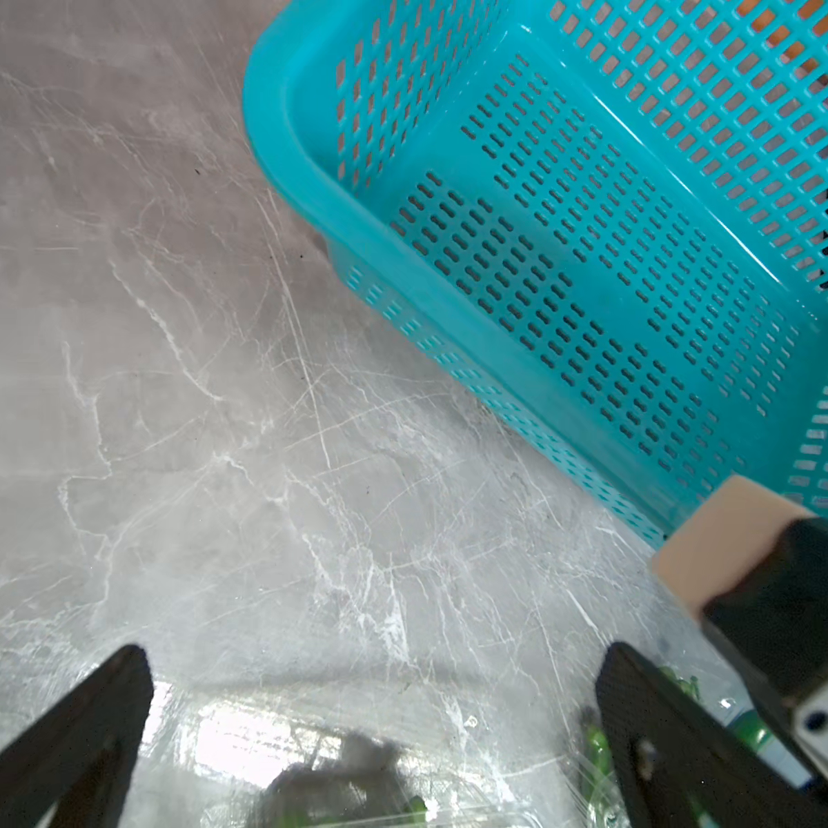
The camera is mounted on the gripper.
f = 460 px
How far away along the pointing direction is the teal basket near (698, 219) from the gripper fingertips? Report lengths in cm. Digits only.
26.6
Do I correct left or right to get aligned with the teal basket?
right
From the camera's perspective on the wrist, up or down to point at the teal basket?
up
